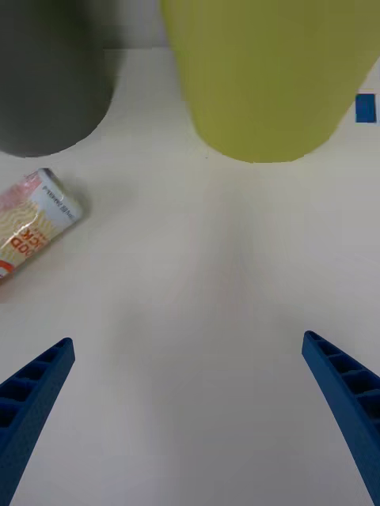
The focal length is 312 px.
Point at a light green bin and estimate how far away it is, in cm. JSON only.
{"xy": [270, 75], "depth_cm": 20.1}
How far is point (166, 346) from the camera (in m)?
0.242
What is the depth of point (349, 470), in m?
0.200
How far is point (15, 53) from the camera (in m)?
0.232
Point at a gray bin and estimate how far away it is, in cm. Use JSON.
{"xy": [47, 80], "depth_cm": 26.3}
